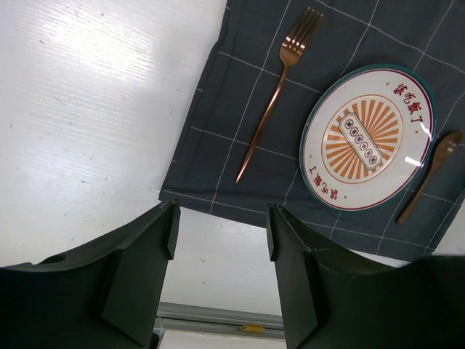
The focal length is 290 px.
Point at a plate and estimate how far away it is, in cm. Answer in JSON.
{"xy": [367, 137], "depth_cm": 38.9}
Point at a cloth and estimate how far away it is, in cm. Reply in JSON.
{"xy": [359, 34], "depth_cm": 33.0}
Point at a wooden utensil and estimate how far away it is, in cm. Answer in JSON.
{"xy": [446, 147], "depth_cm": 42.0}
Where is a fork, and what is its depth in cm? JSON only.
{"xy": [293, 46], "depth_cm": 32.2}
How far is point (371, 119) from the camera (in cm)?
37.9
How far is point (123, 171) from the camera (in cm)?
33.9
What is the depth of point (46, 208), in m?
0.336
